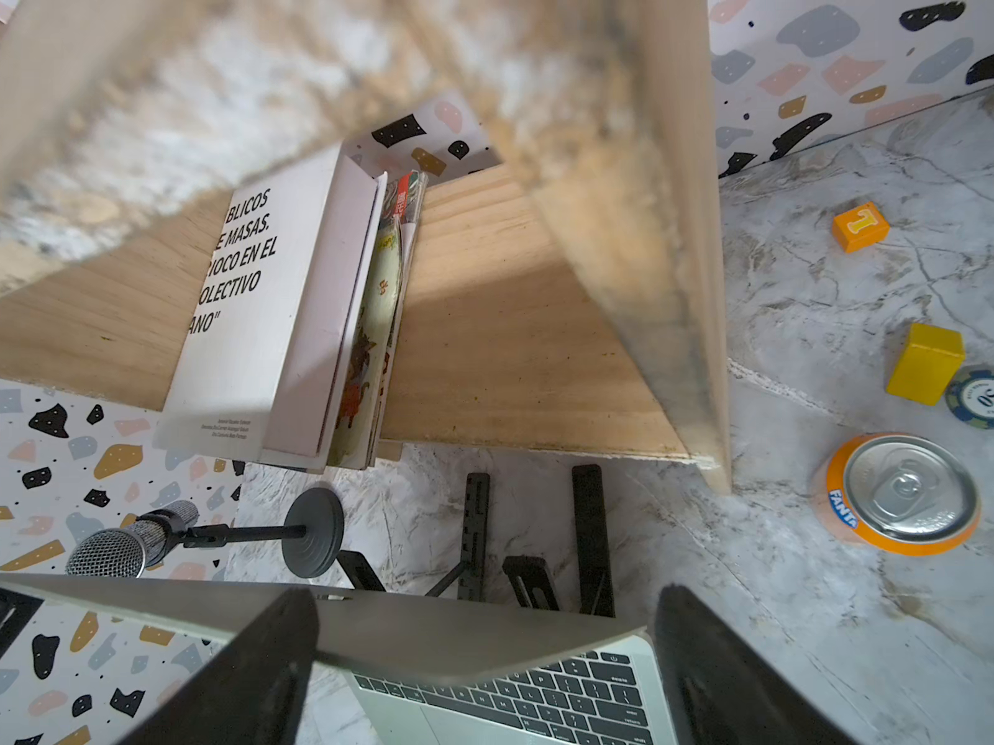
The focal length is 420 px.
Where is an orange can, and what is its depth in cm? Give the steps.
Position in the image: (897, 500)
Opposite edges: (883, 549), (911, 435)
Span in the image = √((911 − 883)² + (549 − 435)²) = 117 px
Real span ≈ 6.2 cm
Distance = focal length × real span ÷ span in the image = 420 × 6.2 ÷ 117 = 22.3 cm
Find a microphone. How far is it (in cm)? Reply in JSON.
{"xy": [114, 552], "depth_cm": 34.3}
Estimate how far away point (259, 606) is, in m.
0.16
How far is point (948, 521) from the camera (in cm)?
22.0
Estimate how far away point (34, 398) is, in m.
0.57
